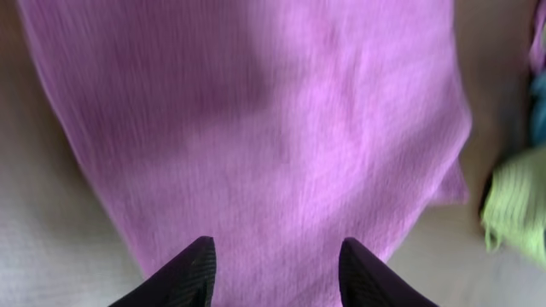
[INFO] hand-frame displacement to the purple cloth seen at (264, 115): left 0.01 m, then up 0.02 m, then forward 0.08 m
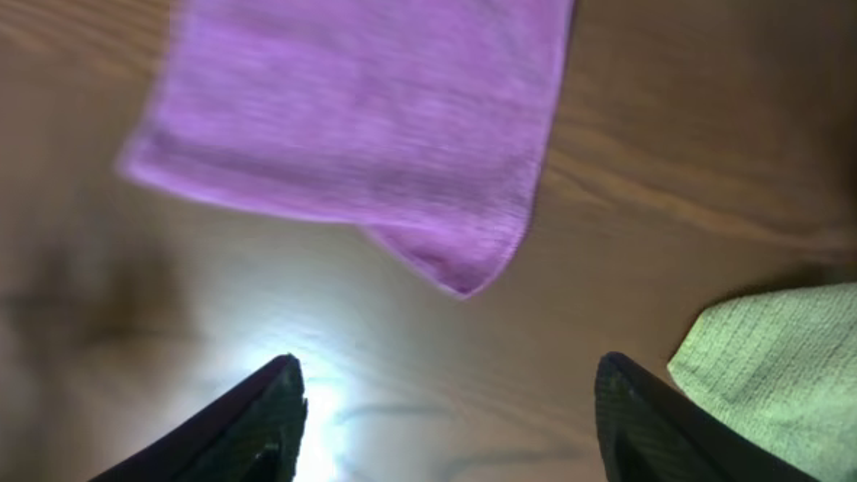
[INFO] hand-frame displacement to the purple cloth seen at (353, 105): left 0.07 m, then up 0.00 m, then forward 0.29 m
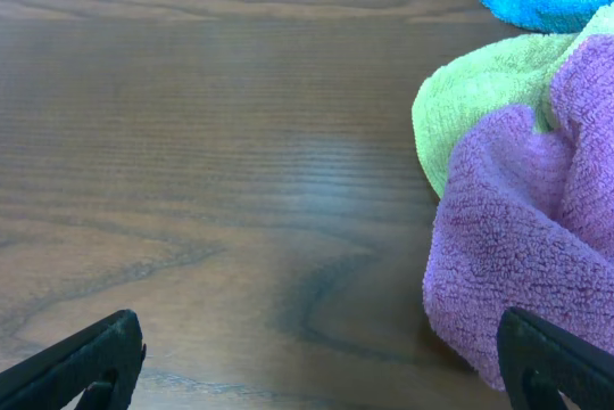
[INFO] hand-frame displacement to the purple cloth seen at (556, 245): right 0.08 m, then up 0.01 m, then forward 0.03 m
